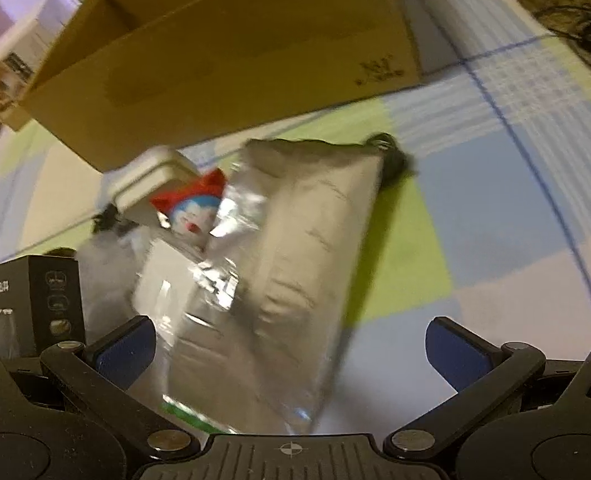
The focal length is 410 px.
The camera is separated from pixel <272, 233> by twenty-one centimetres.
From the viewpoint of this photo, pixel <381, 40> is twenty-six centimetres away.
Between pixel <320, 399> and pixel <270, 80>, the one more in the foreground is pixel <320, 399>.
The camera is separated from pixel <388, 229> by twenty-five centimetres.
